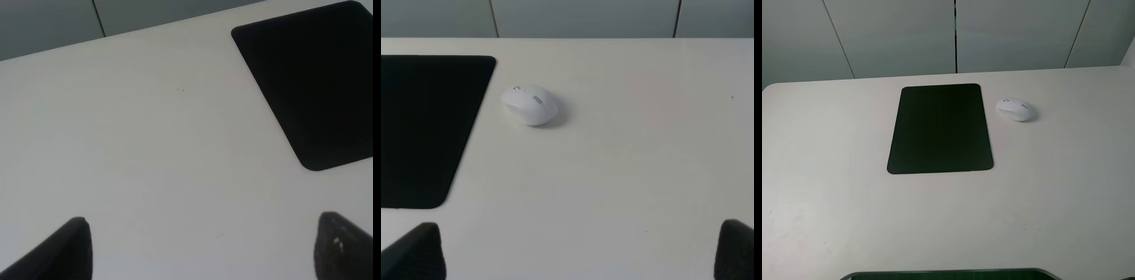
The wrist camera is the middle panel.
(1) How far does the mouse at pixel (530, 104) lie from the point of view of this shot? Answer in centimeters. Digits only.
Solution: 50.3
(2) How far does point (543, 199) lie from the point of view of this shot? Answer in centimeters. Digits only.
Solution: 43.2
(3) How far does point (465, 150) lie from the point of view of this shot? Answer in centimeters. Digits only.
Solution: 48.3
